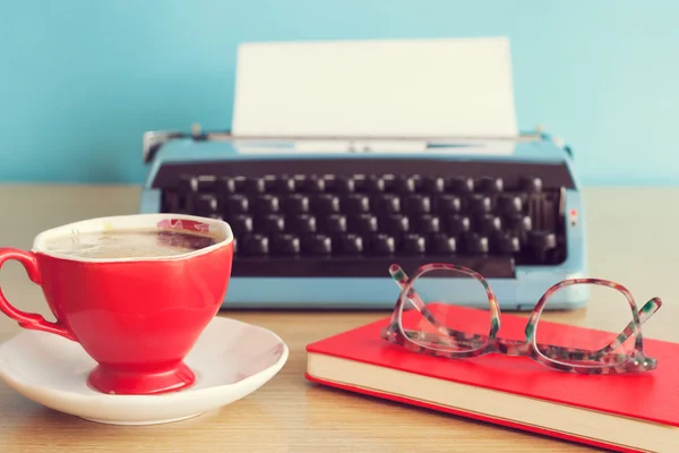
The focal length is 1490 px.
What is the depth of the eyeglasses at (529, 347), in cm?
74.9
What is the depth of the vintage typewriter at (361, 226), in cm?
95.9
